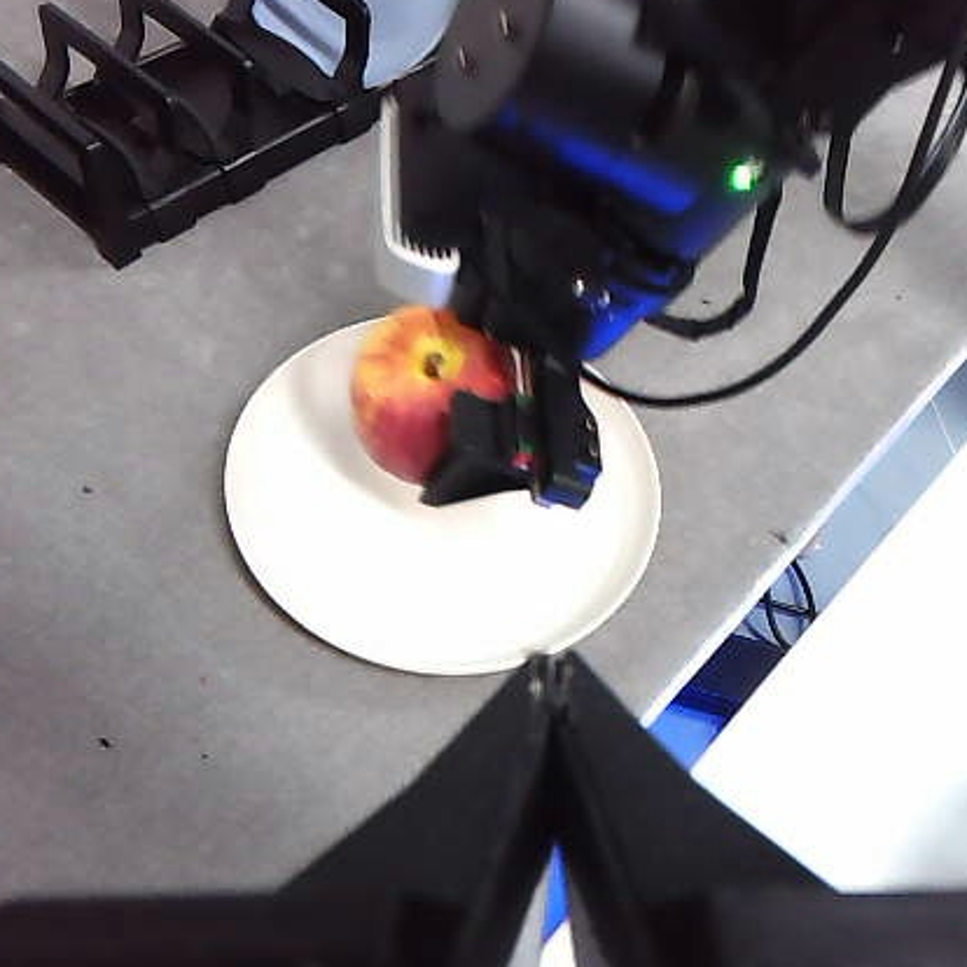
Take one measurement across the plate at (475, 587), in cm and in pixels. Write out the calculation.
True size ~ 19.7 cm
Opposite edges: (230, 450), (641, 573)
Apparent size = sqrt((641 - 230)**2 + (573 - 450)**2) = 429 px
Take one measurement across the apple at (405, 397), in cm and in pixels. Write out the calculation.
True size ~ 6.8 cm
Opposite edges: (362, 443), (471, 327)
Apparent size = sqrt((471 - 362)**2 + (443 - 327)**2) = 159 px
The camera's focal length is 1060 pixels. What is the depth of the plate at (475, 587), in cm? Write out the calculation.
Depth = focal length * true size / apparent size = 1060 * 19.7 / 429 = 48.7 cm
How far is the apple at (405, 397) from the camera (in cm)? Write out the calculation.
Depth = focal length * true size / apparent size = 1060 * 6.8 / 159 = 45.3 cm
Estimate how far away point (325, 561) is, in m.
0.47
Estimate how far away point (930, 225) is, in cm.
67.9
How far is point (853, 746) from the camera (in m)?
0.47
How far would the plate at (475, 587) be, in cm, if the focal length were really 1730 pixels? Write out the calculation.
Depth = focal length * true size / apparent size = 1730 * 19.7 / 429 = 79.4 cm
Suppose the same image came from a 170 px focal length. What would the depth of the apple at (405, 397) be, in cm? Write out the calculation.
Depth = focal length * true size / apparent size = 170 * 6.8 / 159 = 7.3 cm
